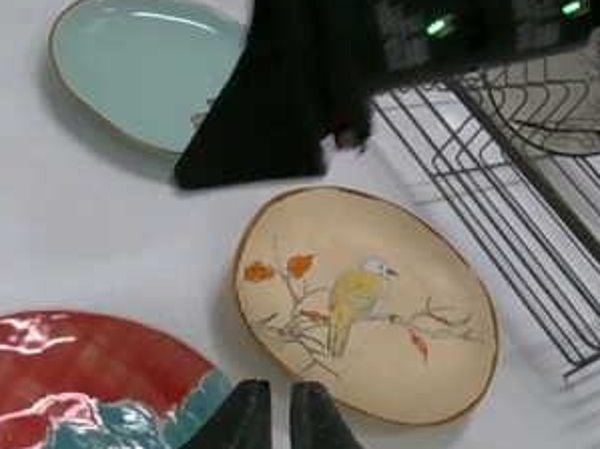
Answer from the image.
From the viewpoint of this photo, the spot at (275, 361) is 18.4 inches away.
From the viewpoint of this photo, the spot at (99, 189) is 21.0 inches away.
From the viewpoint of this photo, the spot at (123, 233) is 20.3 inches away.
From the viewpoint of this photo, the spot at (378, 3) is 13.1 inches away.
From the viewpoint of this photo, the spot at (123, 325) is 17.3 inches away.
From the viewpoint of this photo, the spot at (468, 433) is 20.1 inches away.
